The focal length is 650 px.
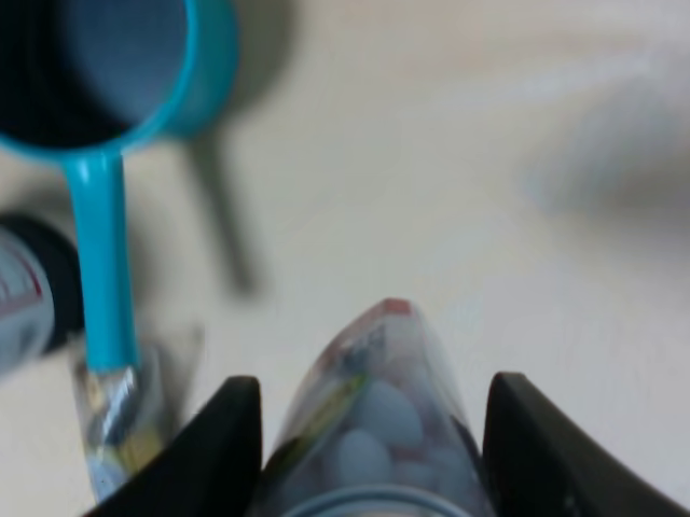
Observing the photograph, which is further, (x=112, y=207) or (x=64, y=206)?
(x=64, y=206)

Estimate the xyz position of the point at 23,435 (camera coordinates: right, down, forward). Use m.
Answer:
(-0.163, 0.087, 0.329)

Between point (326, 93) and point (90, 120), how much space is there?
0.345 ft

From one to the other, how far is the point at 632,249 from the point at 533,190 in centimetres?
4.9

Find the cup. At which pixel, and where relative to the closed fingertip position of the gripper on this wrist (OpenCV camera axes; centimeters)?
[107, 64], offset (-11.3, -11.9, 17.4)

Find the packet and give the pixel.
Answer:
[378, 432]

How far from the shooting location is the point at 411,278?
29.4 centimetres

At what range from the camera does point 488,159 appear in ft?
0.94

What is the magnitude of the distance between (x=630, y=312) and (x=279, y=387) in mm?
160

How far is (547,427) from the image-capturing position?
0.10 meters

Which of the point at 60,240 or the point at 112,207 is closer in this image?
the point at 112,207

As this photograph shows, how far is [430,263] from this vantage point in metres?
0.29

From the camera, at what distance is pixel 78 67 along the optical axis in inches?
11.72

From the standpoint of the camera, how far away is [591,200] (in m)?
0.28

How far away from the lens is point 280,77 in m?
0.29

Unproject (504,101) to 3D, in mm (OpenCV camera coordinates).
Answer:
(66, -69, 282)

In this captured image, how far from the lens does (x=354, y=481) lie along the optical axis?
0.270ft

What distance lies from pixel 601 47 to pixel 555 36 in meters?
0.02
